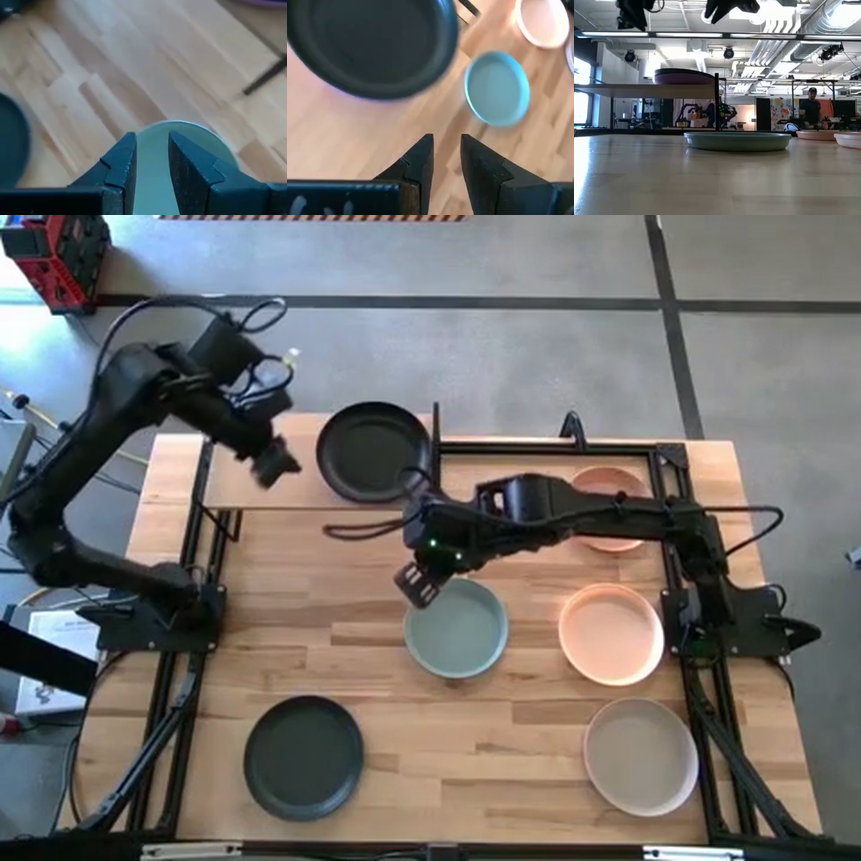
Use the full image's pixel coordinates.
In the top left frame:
In the gripper's forward direction, the gap from the tips to the little open at (152,150) measures 8.3 inches.
To line up on the little open at (152,150), the camera view shows the gripper should go down.
